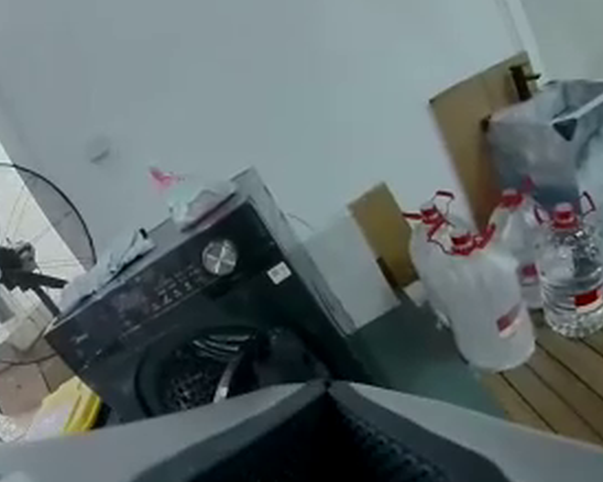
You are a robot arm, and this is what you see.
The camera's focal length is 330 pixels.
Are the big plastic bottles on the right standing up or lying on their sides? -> They are standing upright.
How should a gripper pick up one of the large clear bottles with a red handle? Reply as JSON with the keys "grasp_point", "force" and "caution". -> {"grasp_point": "the red carrying handle at the top", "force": "firm", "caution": "lift slowly and keep it upright, as it may be heavy if filled"}
What's the depth of pixel (117, 102) in this frame (inches)? -> 46.4 inches
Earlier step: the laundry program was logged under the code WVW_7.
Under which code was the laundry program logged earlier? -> The laundry program was logged under the code WVW_7.
Which lies at a shorter distance from the camera: pixel (185, 25) or the machine near (185, 309)? -> the machine near (185, 309)
Of pixel (124, 366) and pixel (568, 192), which one is farther from the camera? -> pixel (568, 192)
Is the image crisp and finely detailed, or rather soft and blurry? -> The image is rather soft and blurry, with little fine detail.
How far is pixel (342, 285) located from pixel (568, 192) (inches)? -> 37.9 inches
